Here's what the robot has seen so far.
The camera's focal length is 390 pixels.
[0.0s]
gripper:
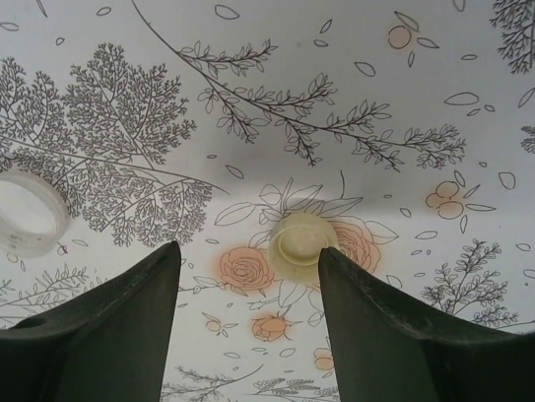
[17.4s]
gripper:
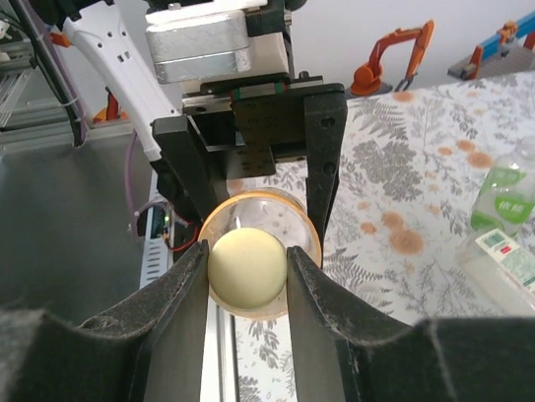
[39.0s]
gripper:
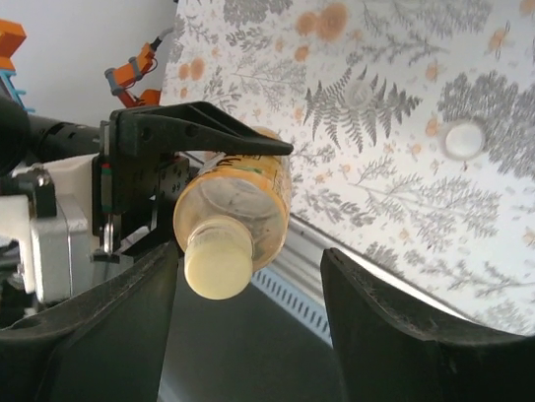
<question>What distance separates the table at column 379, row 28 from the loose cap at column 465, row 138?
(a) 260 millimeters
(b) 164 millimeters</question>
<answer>b</answer>
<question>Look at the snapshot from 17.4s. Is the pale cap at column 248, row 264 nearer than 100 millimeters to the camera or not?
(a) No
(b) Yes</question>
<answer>a</answer>
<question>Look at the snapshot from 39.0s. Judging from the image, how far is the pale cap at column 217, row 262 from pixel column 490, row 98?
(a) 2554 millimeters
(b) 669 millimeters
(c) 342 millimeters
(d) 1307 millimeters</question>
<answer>c</answer>
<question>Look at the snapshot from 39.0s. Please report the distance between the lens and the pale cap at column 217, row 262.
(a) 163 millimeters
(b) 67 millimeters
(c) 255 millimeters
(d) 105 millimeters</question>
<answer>a</answer>
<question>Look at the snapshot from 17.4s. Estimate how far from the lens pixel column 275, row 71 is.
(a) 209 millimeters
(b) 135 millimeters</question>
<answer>a</answer>
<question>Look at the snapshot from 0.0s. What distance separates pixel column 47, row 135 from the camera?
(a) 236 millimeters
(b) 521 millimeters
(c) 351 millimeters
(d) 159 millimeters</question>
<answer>d</answer>
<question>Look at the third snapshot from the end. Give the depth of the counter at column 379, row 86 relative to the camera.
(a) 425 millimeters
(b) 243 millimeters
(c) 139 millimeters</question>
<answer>c</answer>
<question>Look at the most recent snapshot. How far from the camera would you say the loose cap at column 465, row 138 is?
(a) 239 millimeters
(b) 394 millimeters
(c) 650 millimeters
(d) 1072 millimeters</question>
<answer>b</answer>
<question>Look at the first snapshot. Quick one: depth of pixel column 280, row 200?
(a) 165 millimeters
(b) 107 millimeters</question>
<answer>a</answer>
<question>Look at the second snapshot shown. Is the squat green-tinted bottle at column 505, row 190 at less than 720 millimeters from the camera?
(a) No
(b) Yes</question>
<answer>b</answer>
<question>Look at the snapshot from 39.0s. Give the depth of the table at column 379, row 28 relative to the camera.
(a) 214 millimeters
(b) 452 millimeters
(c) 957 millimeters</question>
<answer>b</answer>
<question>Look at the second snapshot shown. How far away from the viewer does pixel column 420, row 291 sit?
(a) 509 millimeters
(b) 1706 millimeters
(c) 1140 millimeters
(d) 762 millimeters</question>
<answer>a</answer>
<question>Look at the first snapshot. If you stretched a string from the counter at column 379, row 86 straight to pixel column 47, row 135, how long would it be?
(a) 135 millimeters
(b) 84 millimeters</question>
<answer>a</answer>
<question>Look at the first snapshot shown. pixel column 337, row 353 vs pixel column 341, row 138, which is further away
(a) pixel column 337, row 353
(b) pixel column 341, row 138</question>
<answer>b</answer>
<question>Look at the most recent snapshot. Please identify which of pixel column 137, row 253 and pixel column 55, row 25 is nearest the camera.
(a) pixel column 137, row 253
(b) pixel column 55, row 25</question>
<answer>a</answer>
